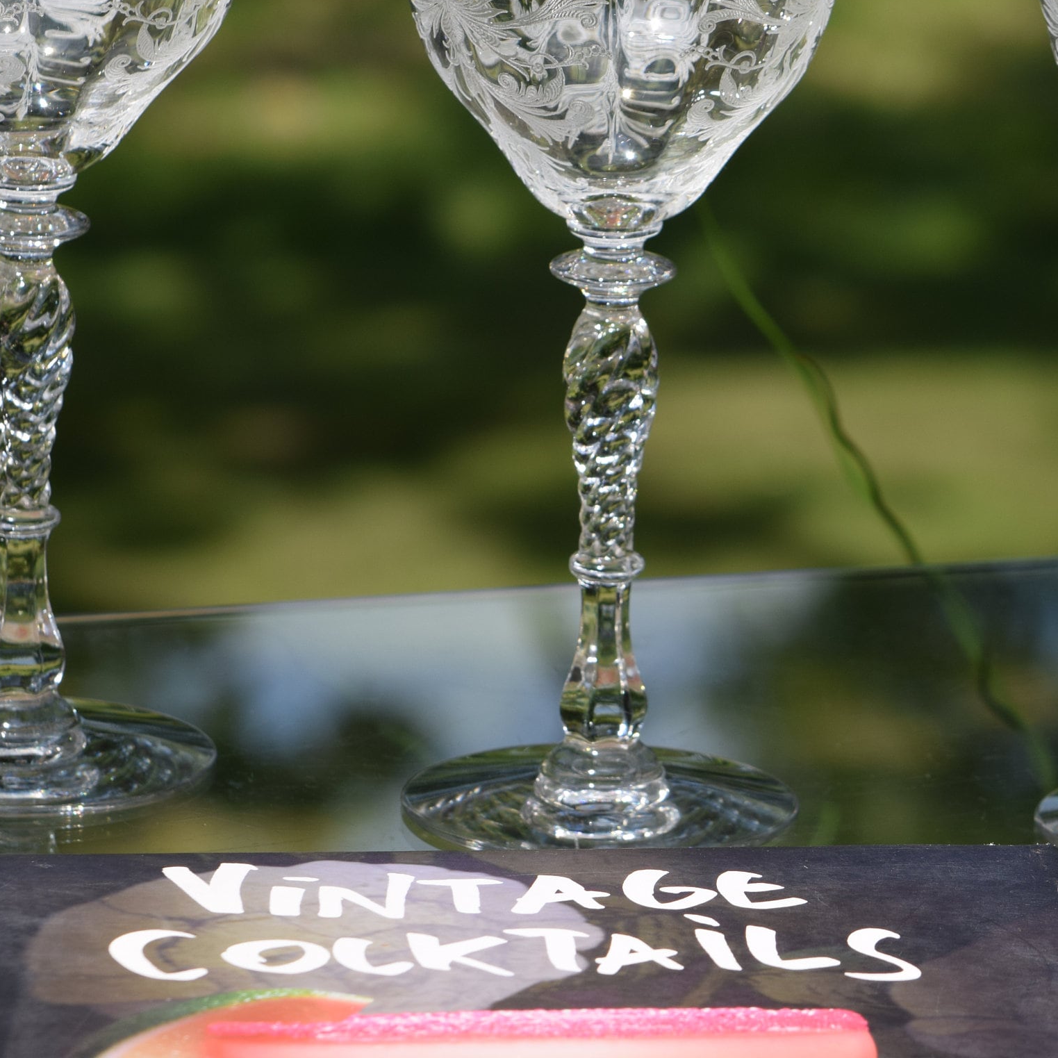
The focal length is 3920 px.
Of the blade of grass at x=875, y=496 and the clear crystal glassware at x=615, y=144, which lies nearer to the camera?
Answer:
the clear crystal glassware
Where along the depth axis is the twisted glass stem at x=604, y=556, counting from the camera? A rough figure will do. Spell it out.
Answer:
sixty-six centimetres
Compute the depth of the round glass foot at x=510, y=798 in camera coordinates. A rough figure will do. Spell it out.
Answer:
sixty-seven centimetres
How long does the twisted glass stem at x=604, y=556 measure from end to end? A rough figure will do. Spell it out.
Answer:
ten centimetres
